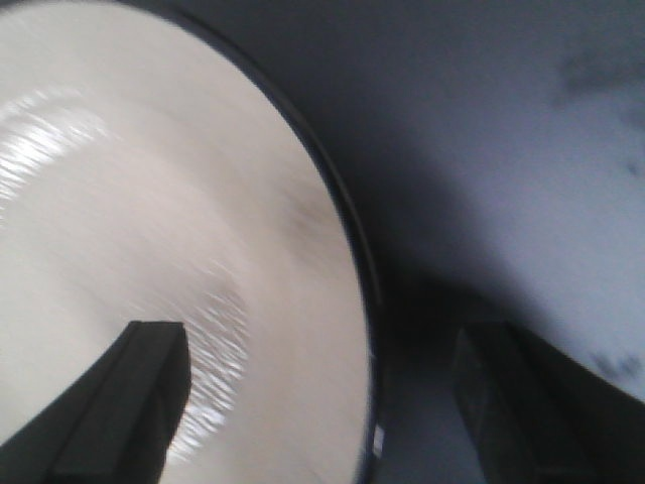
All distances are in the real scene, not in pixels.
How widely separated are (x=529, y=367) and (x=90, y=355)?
0.514 feet

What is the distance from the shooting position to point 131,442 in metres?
0.074

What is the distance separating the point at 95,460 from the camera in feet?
0.224

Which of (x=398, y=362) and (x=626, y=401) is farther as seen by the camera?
(x=398, y=362)

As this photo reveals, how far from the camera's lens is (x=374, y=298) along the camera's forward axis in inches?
6.04

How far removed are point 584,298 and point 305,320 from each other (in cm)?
7.5

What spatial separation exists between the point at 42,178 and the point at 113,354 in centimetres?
12.2

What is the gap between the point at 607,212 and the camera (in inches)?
5.11

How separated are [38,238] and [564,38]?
0.618ft

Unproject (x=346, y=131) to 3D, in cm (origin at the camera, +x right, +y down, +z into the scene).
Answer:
(0.7, -2.8, 14.8)

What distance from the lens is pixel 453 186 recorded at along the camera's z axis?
0.129 metres

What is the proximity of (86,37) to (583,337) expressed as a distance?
0.561 feet

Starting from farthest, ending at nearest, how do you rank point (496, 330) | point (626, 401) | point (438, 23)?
point (438, 23) > point (496, 330) > point (626, 401)

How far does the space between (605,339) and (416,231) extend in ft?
0.179

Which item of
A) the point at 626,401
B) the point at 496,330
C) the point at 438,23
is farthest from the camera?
the point at 438,23

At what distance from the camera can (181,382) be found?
0.102m

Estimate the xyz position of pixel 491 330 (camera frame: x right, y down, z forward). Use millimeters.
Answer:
(34, 21, 101)

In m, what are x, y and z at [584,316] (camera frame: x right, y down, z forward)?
(0.065, 0.022, 0.126)

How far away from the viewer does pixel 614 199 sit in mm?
132

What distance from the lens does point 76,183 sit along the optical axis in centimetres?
18.2

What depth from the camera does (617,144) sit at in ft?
0.432

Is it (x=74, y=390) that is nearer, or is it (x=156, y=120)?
(x=74, y=390)

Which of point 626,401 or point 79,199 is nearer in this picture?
point 626,401
